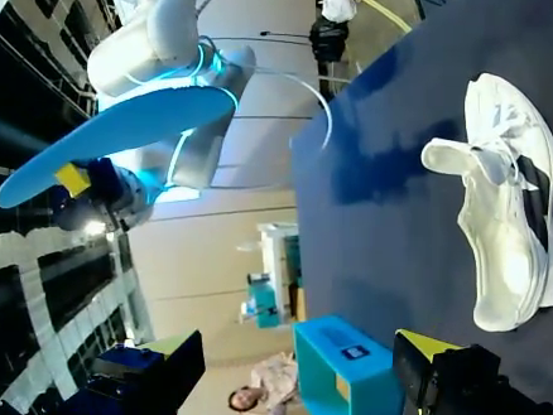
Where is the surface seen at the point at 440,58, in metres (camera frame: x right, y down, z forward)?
(0.253, -0.250, 0.322)

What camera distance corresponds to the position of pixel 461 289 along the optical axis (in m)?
0.320

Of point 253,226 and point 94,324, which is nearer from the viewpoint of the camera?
point 253,226

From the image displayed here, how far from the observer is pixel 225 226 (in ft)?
7.629

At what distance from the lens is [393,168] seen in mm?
483

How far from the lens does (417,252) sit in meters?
0.425

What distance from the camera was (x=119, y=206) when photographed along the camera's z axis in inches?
12.86

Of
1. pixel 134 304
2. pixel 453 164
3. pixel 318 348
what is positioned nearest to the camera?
pixel 453 164

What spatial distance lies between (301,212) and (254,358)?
227.3 centimetres

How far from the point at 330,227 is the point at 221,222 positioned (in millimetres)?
1655

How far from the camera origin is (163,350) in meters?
0.080

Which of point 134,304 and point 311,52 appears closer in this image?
point 311,52

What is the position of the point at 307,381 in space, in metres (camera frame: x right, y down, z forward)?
(0.093, 0.573, 0.743)

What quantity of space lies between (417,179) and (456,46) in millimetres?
247

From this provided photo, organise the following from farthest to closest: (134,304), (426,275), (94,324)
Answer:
(134,304) → (94,324) → (426,275)

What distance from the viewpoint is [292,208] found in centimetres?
244.0

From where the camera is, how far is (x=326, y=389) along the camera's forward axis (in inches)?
29.77

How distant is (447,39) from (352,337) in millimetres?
681

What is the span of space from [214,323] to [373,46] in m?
2.835

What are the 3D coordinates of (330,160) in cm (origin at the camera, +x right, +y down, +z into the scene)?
(15.5, -13.9, 76.5)

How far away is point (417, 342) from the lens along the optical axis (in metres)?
0.076

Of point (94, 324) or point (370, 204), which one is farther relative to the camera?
point (94, 324)

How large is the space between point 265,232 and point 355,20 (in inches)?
76.21
